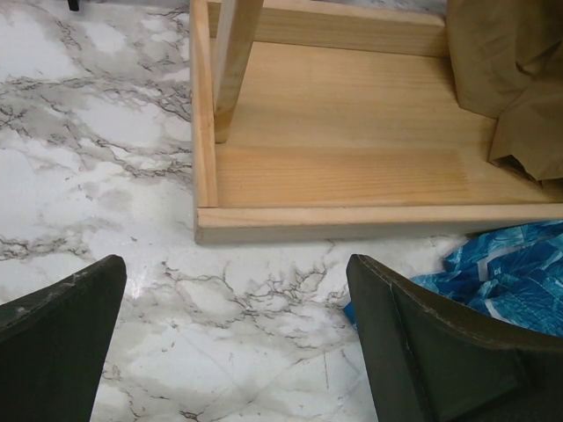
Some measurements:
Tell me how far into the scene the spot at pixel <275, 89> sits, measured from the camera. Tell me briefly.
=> The depth of the spot at pixel <275, 89> is 39.9 cm.
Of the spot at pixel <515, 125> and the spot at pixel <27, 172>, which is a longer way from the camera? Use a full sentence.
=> From the camera's viewpoint, the farther of the spot at pixel <515, 125> and the spot at pixel <27, 172> is the spot at pixel <515, 125>.
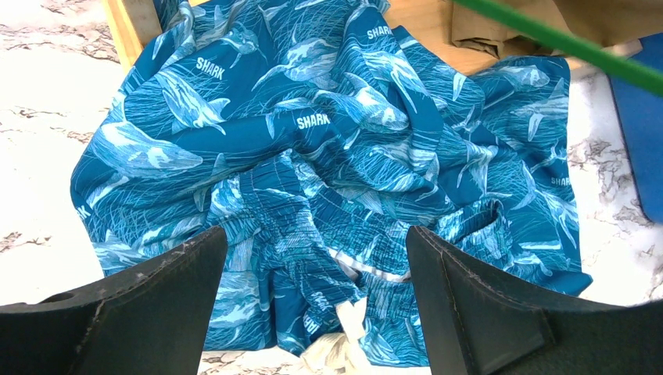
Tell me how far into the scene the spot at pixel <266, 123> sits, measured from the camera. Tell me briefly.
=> The depth of the spot at pixel <266, 123> is 24.1 cm.
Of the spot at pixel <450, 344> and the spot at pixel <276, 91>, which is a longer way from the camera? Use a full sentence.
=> From the camera's viewpoint, the farther of the spot at pixel <450, 344> and the spot at pixel <276, 91> is the spot at pixel <276, 91>.
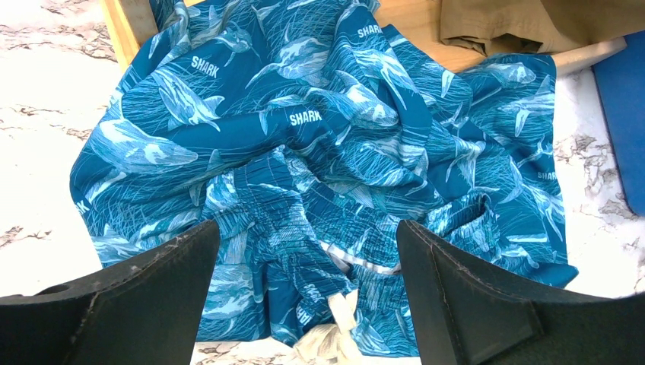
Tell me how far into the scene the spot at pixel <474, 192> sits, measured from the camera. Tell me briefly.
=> The depth of the spot at pixel <474, 192> is 34.7 cm.
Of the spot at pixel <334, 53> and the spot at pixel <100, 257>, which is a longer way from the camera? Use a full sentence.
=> From the camera's viewpoint, the farther of the spot at pixel <334, 53> and the spot at pixel <100, 257> is the spot at pixel <334, 53>.
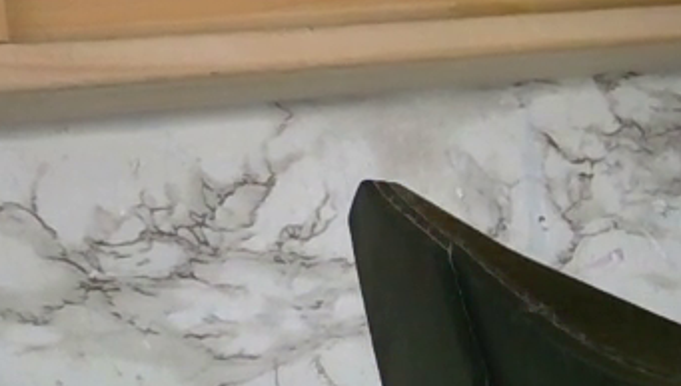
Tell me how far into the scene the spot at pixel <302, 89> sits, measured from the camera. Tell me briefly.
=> The depth of the spot at pixel <302, 89> is 33.2 cm.
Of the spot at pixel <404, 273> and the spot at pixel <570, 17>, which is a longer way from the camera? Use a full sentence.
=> From the camera's viewpoint, the farther of the spot at pixel <404, 273> and the spot at pixel <570, 17> is the spot at pixel <570, 17>.
